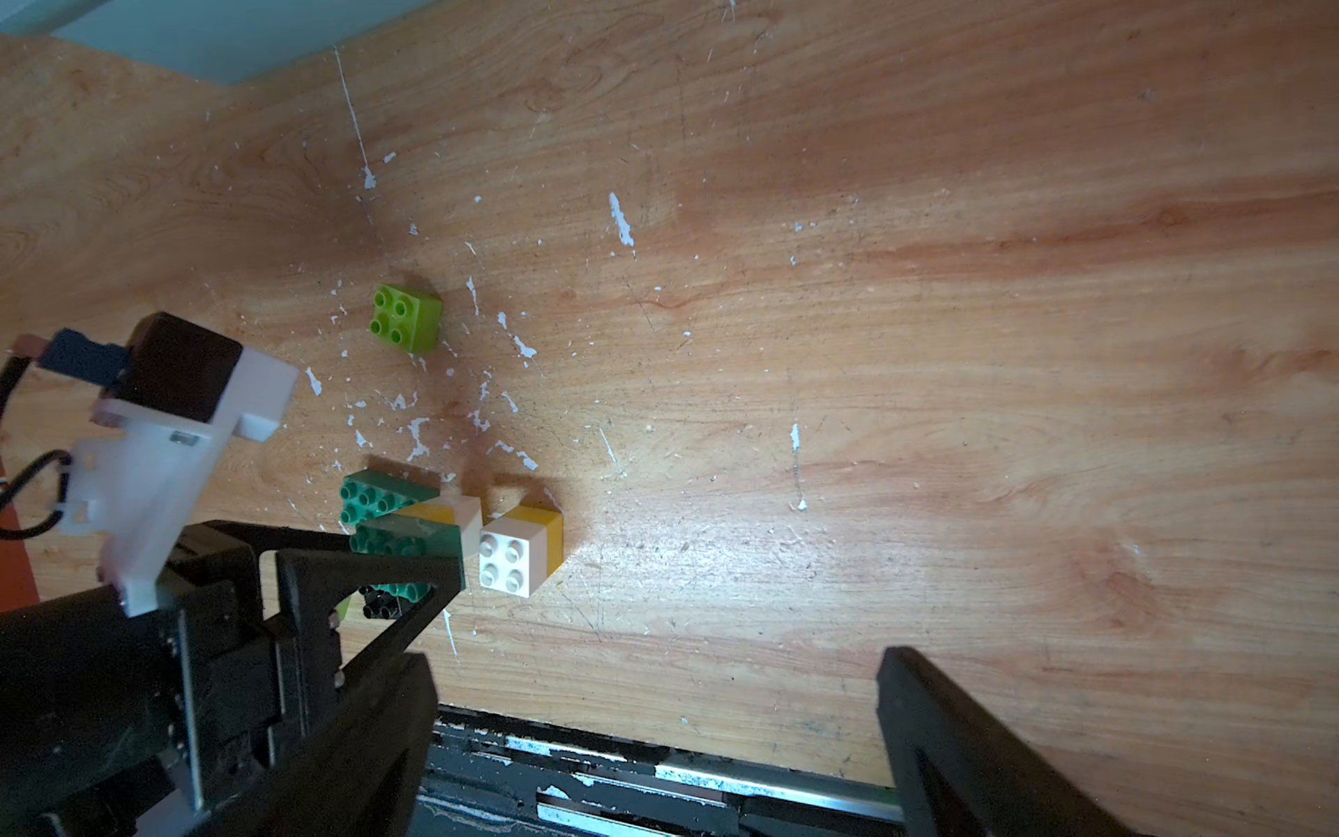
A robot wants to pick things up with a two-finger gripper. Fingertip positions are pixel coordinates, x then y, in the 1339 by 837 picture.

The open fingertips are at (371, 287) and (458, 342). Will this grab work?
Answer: Yes

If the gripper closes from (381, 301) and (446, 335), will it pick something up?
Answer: Yes

